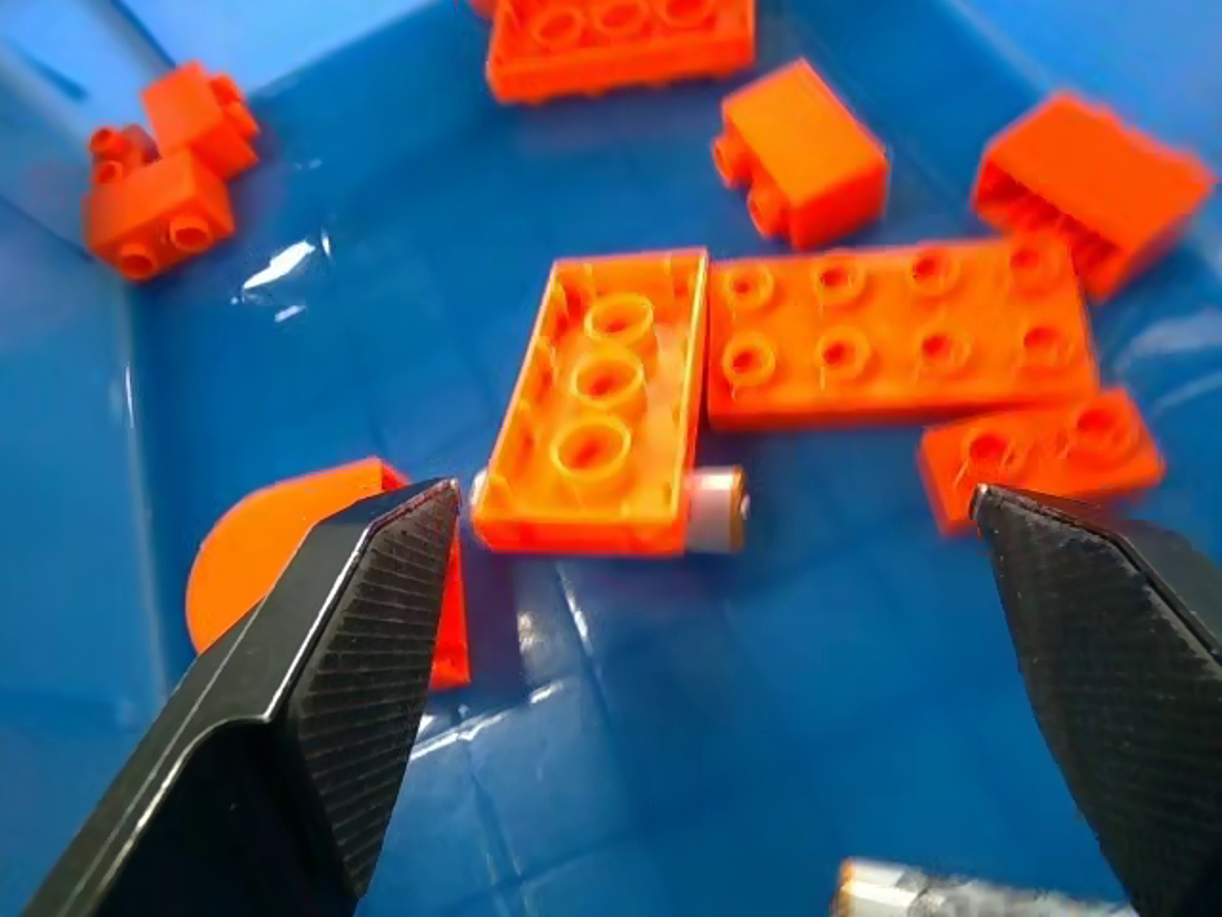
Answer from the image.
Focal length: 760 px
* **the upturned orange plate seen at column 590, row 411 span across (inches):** 1.3
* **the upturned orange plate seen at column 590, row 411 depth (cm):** 13.1
